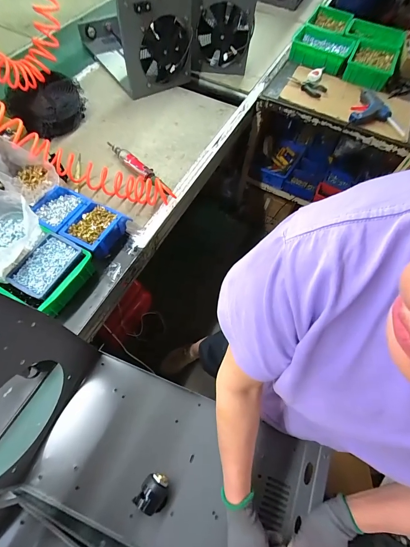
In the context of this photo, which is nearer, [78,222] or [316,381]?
[316,381]

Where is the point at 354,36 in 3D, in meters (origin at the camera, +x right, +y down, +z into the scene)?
(0.612, -0.968, 1.180)

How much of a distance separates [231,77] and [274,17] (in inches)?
19.76

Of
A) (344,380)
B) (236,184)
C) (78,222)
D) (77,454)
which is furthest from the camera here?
(236,184)

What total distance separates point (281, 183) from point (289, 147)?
9.68 inches

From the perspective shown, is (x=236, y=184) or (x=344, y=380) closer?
(x=344, y=380)

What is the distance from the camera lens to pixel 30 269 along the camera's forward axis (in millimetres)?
606

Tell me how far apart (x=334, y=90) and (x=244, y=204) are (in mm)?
758

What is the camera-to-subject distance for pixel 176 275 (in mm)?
1881

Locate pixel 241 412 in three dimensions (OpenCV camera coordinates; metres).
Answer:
(0.053, 0.201, 0.395)

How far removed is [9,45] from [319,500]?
2059 mm

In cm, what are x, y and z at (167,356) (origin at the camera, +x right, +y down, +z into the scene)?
(-18.6, 41.2, 136.7)

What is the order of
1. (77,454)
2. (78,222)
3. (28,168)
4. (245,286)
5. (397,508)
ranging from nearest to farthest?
(245,286) < (397,508) < (77,454) < (78,222) < (28,168)

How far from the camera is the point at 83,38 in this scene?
3.952 feet

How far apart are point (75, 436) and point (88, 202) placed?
54.4cm

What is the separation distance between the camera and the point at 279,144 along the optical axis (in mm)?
1466

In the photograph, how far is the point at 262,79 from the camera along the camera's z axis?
3.746 feet

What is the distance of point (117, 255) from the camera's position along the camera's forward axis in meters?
0.737

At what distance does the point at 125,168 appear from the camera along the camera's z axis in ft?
2.857

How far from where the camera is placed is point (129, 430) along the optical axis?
54.3cm

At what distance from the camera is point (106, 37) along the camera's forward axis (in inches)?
47.41

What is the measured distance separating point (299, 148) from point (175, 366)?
4.118 feet
